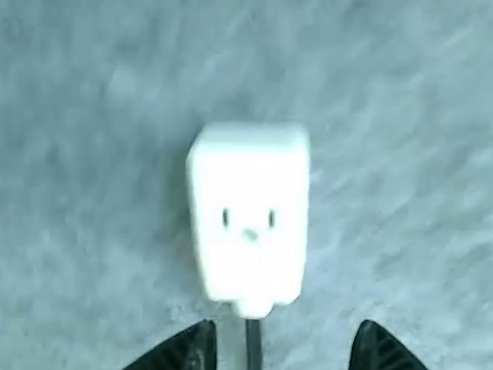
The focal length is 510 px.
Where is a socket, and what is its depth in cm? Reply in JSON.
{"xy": [249, 216], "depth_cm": 12.8}
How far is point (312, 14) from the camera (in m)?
0.125
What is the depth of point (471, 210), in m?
0.150
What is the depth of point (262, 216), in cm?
12.8
